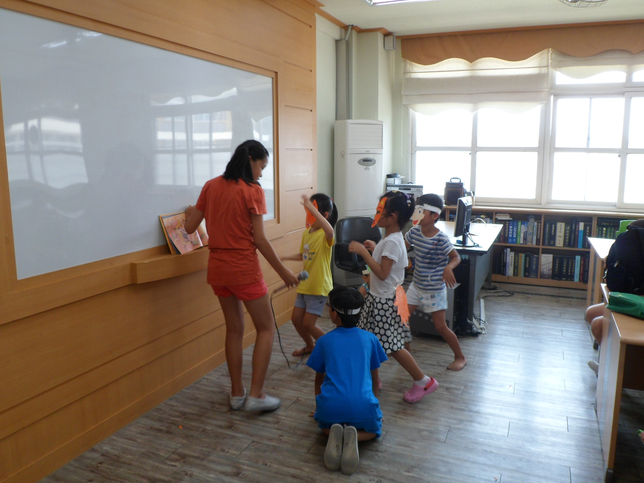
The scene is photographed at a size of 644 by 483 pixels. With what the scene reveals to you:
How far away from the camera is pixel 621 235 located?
2469mm

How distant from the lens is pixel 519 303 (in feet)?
15.9

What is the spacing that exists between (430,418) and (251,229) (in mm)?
1394

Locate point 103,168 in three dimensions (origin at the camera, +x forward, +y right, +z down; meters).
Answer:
(2.36, -1.04, -0.34)

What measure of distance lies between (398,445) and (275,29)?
10.0 ft

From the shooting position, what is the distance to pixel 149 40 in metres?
2.60

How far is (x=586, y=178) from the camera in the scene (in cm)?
577

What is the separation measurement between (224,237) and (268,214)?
1300 millimetres

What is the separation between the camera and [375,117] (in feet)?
18.8

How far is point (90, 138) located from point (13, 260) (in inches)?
25.6

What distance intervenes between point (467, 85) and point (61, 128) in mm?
4893

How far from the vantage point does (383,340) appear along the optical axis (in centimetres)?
271

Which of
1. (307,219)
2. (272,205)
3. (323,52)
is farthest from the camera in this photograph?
(323,52)

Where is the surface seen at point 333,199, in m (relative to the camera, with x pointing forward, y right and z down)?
(5.64, 0.13, -0.47)

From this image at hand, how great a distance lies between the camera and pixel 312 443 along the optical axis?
243 centimetres

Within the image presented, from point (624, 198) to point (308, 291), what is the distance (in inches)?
171

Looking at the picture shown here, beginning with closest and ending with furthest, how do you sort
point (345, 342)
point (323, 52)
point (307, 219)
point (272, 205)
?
point (345, 342)
point (307, 219)
point (272, 205)
point (323, 52)

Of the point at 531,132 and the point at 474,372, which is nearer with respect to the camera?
the point at 474,372

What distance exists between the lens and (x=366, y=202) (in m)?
5.55

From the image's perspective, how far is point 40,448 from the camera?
6.98 ft

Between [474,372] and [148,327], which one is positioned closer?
[148,327]

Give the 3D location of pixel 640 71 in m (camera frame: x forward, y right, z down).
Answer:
(5.34, 3.42, -1.82)

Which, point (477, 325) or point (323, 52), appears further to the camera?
point (323, 52)
